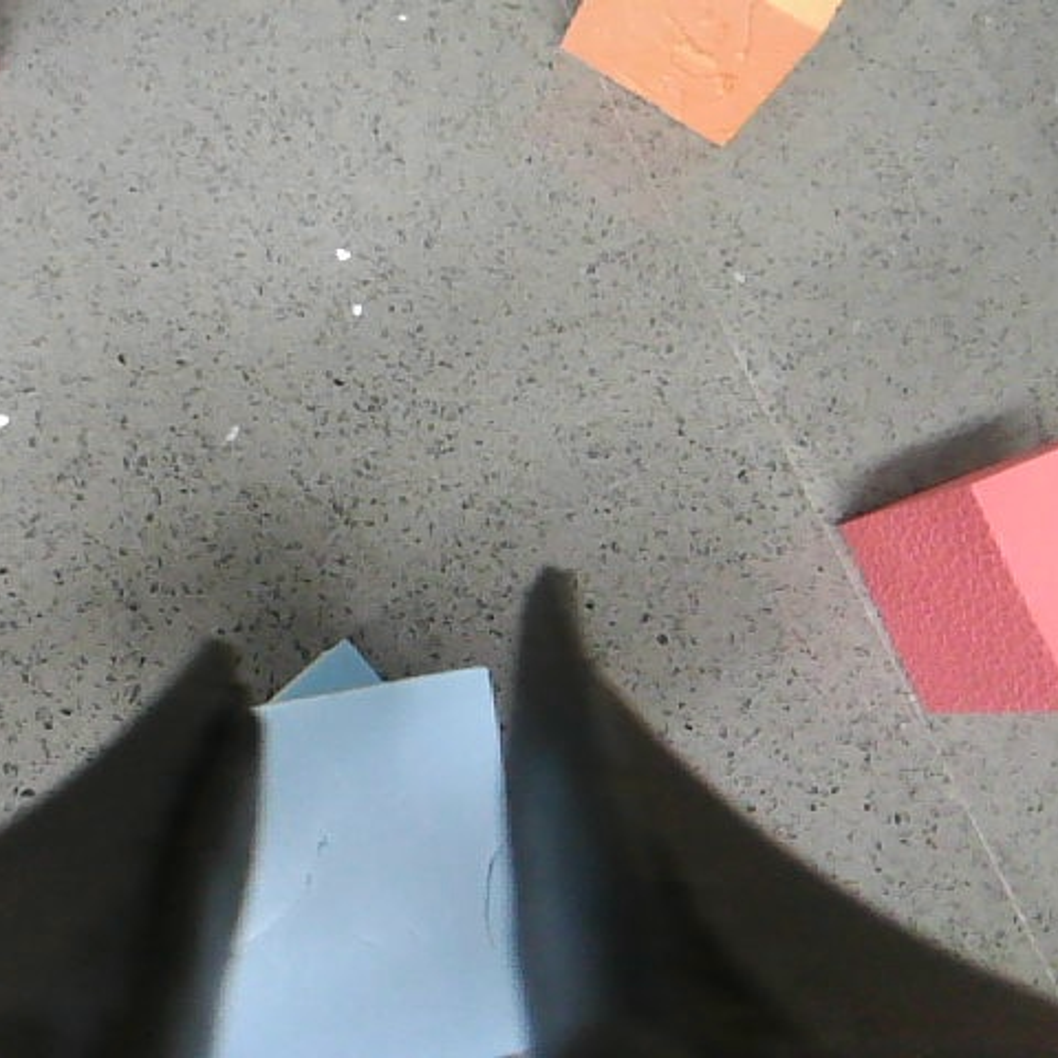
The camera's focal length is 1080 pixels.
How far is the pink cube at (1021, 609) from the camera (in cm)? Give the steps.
Actual size ≈ 6.0 cm
Opposite edges: (974, 475), (1057, 708)
Size in the image = √((1057 − 974)² + (708 − 475)²) = 247 px
Depth = focal length × actual size ÷ size in the image = 1080 × 6.0 ÷ 247 = 26.2 cm
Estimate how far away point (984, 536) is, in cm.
26.9
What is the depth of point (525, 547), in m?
0.311
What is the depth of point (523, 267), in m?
0.331
